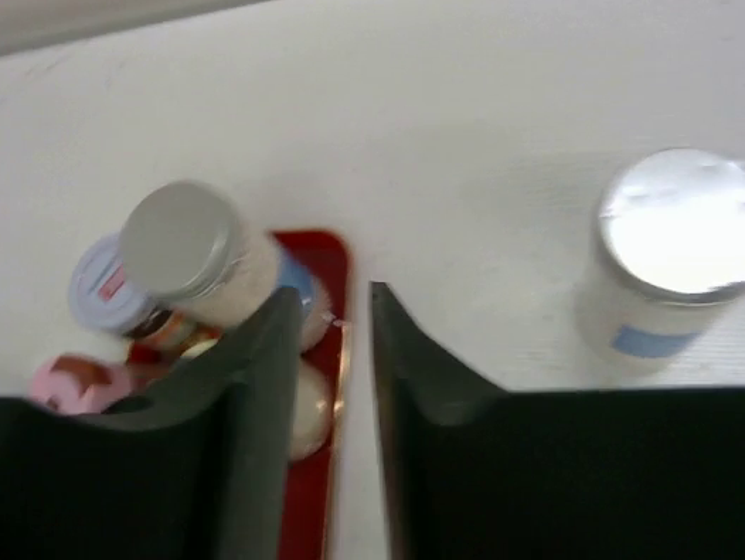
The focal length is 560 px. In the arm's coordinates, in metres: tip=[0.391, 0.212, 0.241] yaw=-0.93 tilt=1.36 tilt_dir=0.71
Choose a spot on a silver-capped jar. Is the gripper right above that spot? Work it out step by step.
Silver-capped jar: pixel (691, 223)
Spot straight below the gripper: (462, 415)
Offset right in the picture ~ 0.107 m
Offset up in the picture ~ 0.035 m
Picture right, in the arm's axes = (cos(yaw), sin(yaw)) = (cos(-0.93), sin(-0.93)) = (0.598, -0.802)
Picture up, in the arm's axes = (-sin(yaw), cos(yaw)) = (0.802, 0.598)
Move = offset right * picture right + offset up * picture up = 0.107 * (0.598, -0.802) + 0.035 * (0.802, 0.598) = (0.092, -0.065) m
Goal = tip + move = (0.391, 0.212) + (0.092, -0.065) = (0.483, 0.147) m
Length of the move = sqrt(0.092**2 + (-0.065)**2) = 0.113 m
Lined up (within 0.02 m)? 0.113 >= 0.02, so no
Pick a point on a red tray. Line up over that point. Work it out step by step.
Red tray: pixel (319, 248)
Spot straight below the gripper: (462, 415)
Offset right in the picture ~ -0.088 m
Offset up in the picture ~ 0.118 m
Picture right, in the arm's axes = (cos(yaw), sin(yaw)) = (cos(-0.93), sin(-0.93)) = (0.598, -0.802)
Picture up, in the arm's axes = (-sin(yaw), cos(yaw)) = (0.802, 0.598)
Move = offset right * picture right + offset up * picture up = -0.088 * (0.598, -0.802) + 0.118 * (0.802, 0.598) = (0.042, 0.141) m
Goal = tip + move = (0.391, 0.212) + (0.042, 0.141) = (0.433, 0.353) m
Length of the move = sqrt(0.042**2 + 0.141**2) = 0.147 m
Already lined up (within 0.02 m)? 0.147 >= 0.02, so no
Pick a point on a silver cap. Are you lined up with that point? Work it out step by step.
Silver cap: pixel (182, 234)
Spot straight below the gripper: (462, 415)
Offset right in the picture ~ -0.099 m
Offset up in the picture ~ 0.065 m
Picture right, in the arm's axes = (cos(yaw), sin(yaw)) = (cos(-0.93), sin(-0.93)) = (0.598, -0.802)
Picture up, in the arm's axes = (-sin(yaw), cos(yaw)) = (0.802, 0.598)
Move = offset right * picture right + offset up * picture up = -0.099 * (0.598, -0.802) + 0.065 * (0.802, 0.598) = (-0.007, 0.118) m
Goal = tip + move = (0.391, 0.212) + (-0.007, 0.118) = (0.384, 0.330) m
Length of the move = sqrt((-0.007)**2 + 0.118**2) = 0.118 m
Lined up (within 0.02 m)? 0.118 >= 0.02, so no
